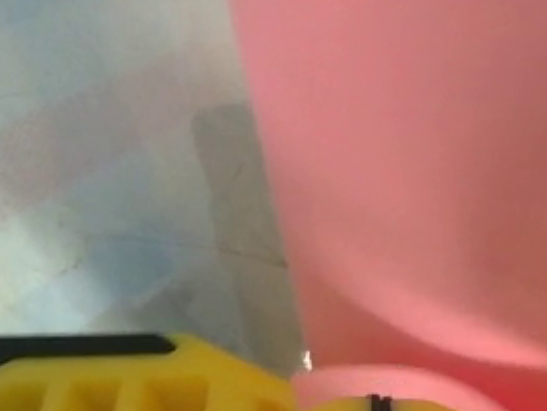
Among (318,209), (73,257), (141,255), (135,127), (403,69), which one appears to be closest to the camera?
(403,69)

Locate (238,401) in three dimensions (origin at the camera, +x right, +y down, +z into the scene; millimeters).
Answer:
(-5, 29, 124)

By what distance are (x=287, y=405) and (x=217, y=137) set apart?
4.2 cm

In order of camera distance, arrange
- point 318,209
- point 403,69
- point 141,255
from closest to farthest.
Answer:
point 403,69 → point 318,209 → point 141,255

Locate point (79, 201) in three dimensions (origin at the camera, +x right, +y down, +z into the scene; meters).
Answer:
(-0.040, -0.001, 0.177)

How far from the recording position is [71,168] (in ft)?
0.562

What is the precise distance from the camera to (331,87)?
101mm

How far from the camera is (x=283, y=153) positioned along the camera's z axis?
0.369 feet

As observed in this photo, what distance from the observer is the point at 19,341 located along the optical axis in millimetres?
139

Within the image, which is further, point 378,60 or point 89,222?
point 89,222

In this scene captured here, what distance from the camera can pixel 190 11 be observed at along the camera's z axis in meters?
0.116

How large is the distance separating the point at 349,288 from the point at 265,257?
2.1 centimetres

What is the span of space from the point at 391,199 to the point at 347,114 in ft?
0.040

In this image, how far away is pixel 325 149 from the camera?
0.108 m

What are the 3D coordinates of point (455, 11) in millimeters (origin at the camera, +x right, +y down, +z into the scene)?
(19, -20, 81)

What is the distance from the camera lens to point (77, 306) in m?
0.210

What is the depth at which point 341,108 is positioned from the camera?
4.00 inches

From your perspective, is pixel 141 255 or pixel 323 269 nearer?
pixel 323 269

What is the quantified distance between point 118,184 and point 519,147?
94 mm

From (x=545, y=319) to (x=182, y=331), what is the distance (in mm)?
95

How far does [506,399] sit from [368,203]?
3.1cm

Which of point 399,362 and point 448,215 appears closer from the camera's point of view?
point 448,215

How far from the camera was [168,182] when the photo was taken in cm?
14.6
